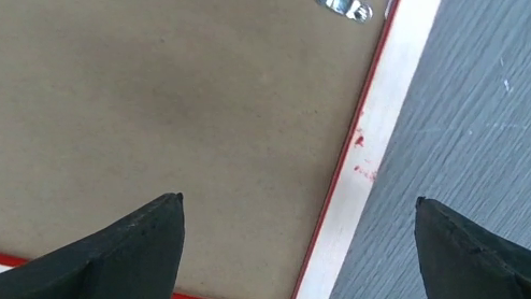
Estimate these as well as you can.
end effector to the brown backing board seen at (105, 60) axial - 6.8 cm
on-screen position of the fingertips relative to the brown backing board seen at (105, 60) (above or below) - below
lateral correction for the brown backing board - left
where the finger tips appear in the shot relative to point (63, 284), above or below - above
